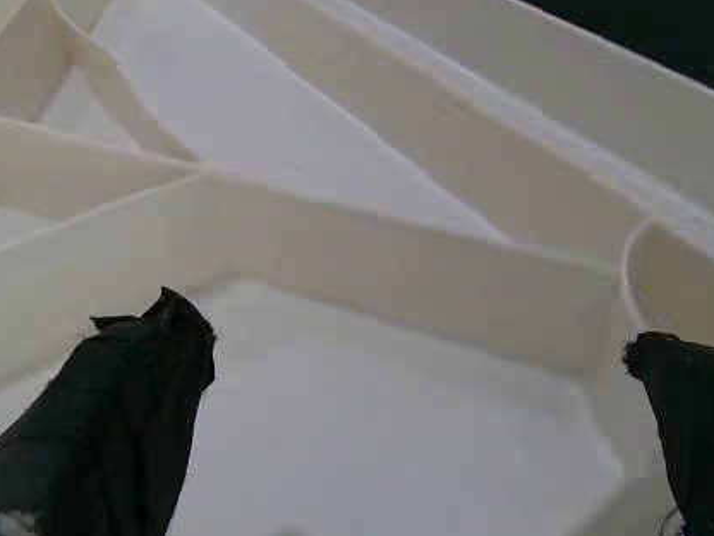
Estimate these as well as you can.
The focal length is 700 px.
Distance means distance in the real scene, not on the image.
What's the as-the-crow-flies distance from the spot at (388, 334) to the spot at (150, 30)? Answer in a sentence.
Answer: The distance separating the spot at (388, 334) and the spot at (150, 30) is roughly 18.6 centimetres.
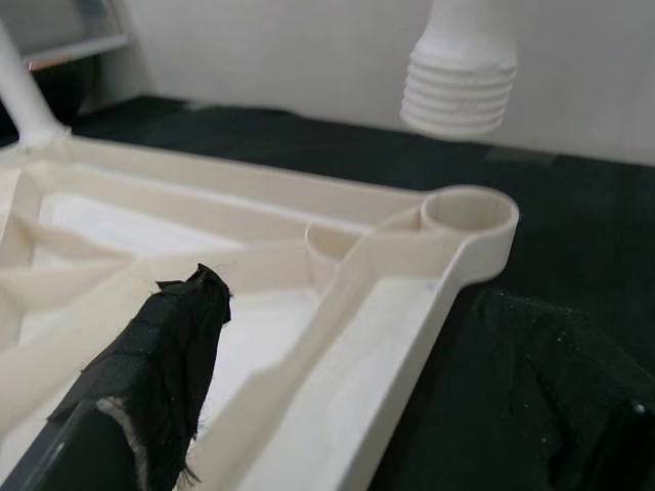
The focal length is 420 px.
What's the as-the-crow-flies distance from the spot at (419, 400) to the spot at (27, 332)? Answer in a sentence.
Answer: The distance separating the spot at (419, 400) and the spot at (27, 332) is roughly 20.5 centimetres.
